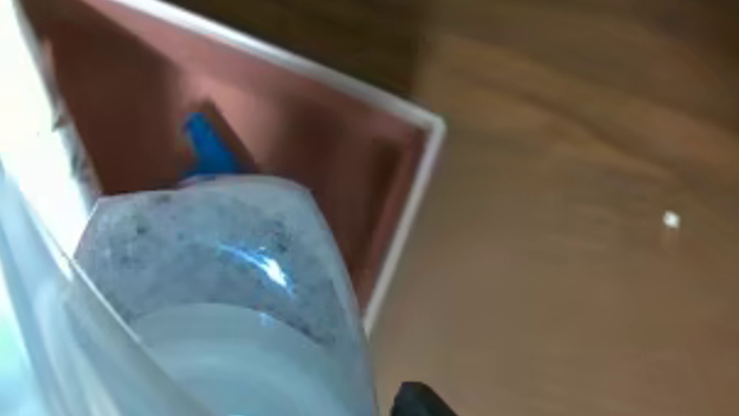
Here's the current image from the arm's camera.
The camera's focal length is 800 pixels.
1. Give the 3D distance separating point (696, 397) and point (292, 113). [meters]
It's about 0.166 meters.
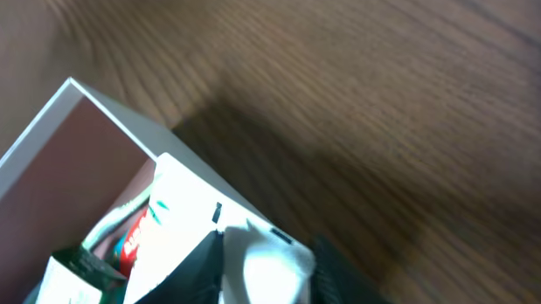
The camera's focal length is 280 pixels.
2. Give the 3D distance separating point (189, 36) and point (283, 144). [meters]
It's about 0.142 meters.
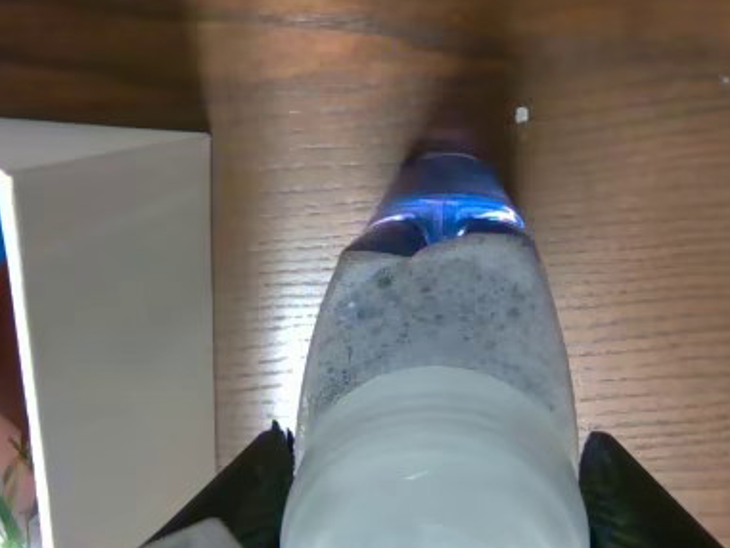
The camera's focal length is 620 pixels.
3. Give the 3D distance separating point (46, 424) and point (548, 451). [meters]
It's about 0.094 meters.
